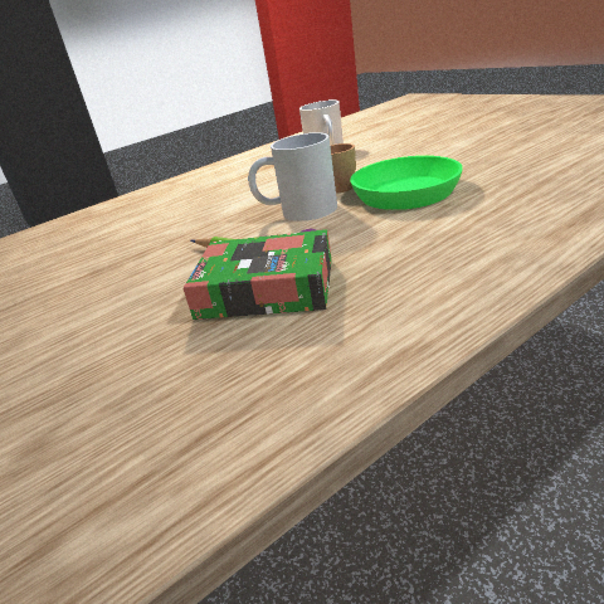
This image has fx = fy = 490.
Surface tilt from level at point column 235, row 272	0 degrees
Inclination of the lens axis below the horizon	31 degrees
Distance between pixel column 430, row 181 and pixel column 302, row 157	192 mm
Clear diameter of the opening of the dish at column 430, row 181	132 mm
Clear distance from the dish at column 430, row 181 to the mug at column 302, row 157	22 mm
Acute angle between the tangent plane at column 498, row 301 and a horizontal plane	0 degrees
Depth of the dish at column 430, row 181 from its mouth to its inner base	25 mm
